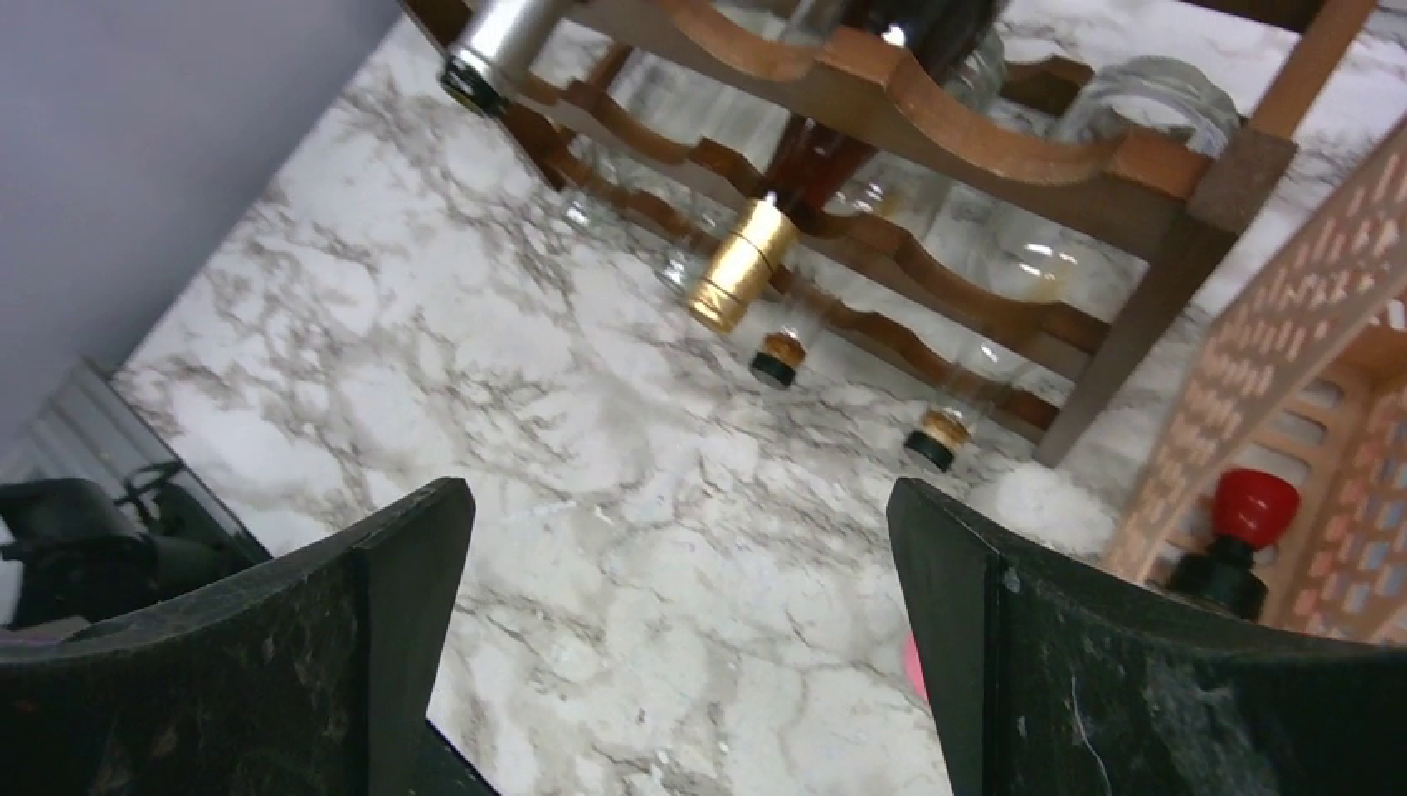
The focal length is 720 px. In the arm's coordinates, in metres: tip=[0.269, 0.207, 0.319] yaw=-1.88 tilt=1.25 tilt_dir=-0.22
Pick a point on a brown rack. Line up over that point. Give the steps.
Brown rack: pixel (1150, 198)
Spot straight below the gripper: (836, 610)
Offset right in the image ~ 0.116 m
Offset up in the image ~ 0.082 m
Image right, in the arm's axes = (cos(yaw), sin(yaw)) = (cos(-1.88), sin(-1.88)) = (-0.304, -0.953)
Image up, in the arm's axes = (-sin(yaw), cos(yaw)) = (0.953, -0.304)
Move = offset right * image right + offset up * image up = 0.116 * (-0.304, -0.953) + 0.082 * (0.953, -0.304) = (0.043, -0.135) m
Goal = tip + move = (0.269, 0.207) + (0.043, -0.135) = (0.312, 0.072) m
Distance to move = sqrt(0.043**2 + (-0.135)**2) = 0.142 m
Lined up before moving (within 0.02 m)? 0.142 >= 0.02, so no
